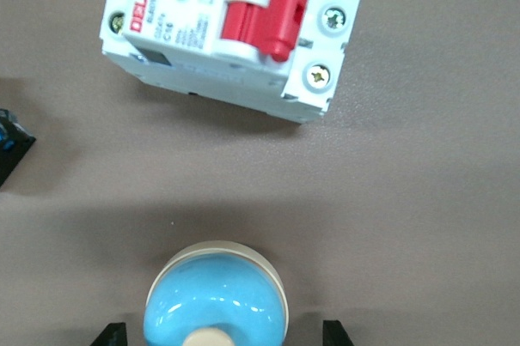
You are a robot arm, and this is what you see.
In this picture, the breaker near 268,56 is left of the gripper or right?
right

